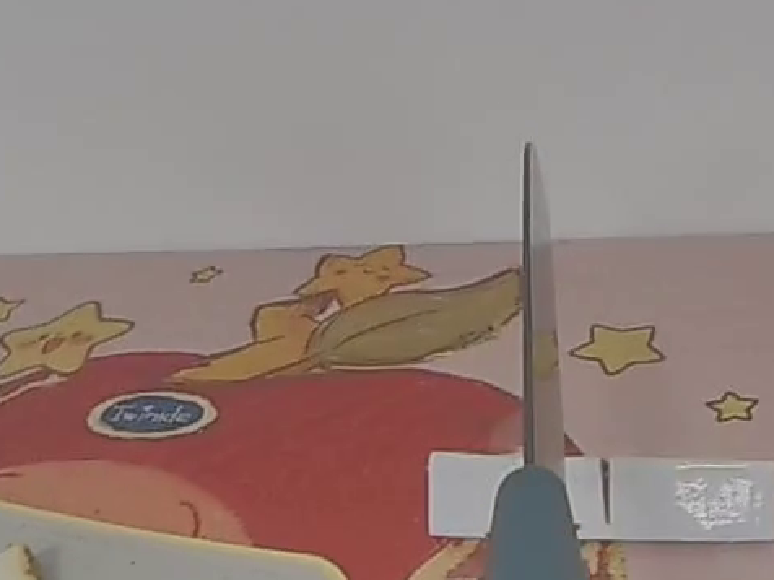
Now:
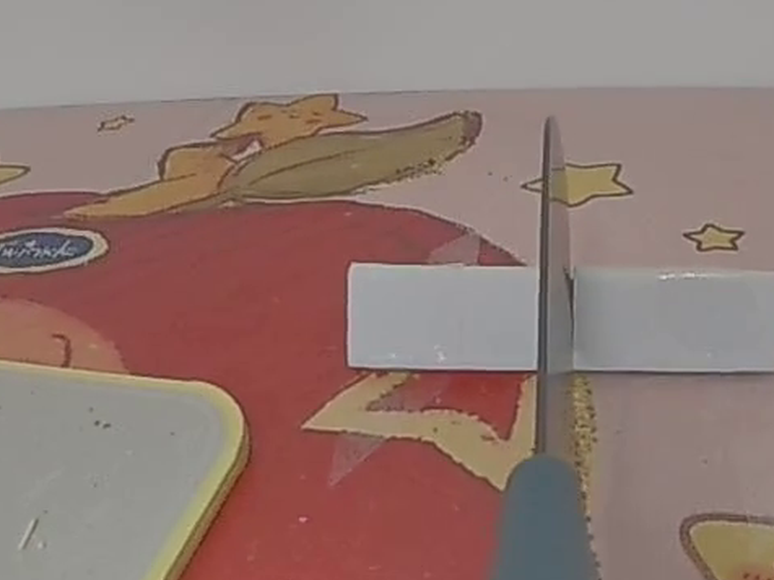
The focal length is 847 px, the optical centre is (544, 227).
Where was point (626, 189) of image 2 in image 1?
[659, 354]
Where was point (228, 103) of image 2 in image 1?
[305, 255]
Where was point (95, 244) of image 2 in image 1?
[204, 410]
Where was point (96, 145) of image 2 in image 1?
[191, 299]
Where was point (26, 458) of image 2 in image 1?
out of view
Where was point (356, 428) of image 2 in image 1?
out of view
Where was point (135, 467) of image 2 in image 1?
out of view
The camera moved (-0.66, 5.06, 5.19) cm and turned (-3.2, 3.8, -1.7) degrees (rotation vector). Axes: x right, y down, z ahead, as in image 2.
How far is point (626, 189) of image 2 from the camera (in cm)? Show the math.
Same point in image 1: (659, 354)
Lens distortion: small
Without the rotation = (659, 354) rotated by (3.2, -3.8, 1.7) degrees = (599, 308)
Shift in y = 308 − 189 = 119 px
Pixels from centre = 308 − 227 = 81 px
Depth = (focal length × move down − pixels from centre × move ahead) / shift = (847 × 5.06 − 81 × 5.19) / 119 = (4285.82 − 420.39) / 119 = 3865.43 / 119 = 32.5 cm
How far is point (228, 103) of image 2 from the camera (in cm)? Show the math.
Same point in image 1: (305, 255)
Lens distortion: too large to triangulate
Depth ≈ 43.9 cm
